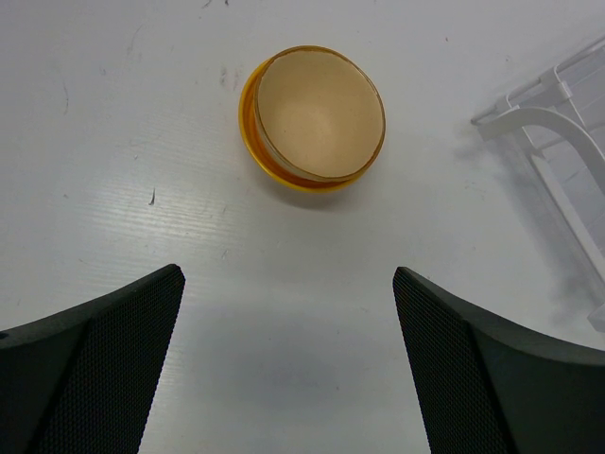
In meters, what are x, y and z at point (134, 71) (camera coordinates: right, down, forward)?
(-0.151, -0.144, 0.334)

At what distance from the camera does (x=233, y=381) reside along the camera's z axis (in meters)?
0.325

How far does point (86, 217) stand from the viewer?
0.312m

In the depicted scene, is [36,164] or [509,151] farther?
[509,151]

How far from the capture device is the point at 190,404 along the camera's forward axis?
0.315 m

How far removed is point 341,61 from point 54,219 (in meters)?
0.274

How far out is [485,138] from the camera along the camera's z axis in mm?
345

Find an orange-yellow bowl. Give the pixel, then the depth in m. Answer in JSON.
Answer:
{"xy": [249, 131], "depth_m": 0.297}

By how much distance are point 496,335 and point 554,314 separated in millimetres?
417

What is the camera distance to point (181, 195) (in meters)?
0.332

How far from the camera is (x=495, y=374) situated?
0.232 ft

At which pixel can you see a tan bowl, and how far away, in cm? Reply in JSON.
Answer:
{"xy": [319, 113], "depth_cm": 34.6}

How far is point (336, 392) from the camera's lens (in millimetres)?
345

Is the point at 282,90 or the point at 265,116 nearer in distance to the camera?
the point at 265,116

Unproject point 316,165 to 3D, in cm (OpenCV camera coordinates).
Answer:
(1.4, -5.7, 33.3)

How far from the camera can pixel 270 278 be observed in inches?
13.48

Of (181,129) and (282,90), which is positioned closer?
(282,90)

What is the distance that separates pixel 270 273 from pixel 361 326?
0.102m

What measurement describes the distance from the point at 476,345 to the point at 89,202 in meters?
0.324
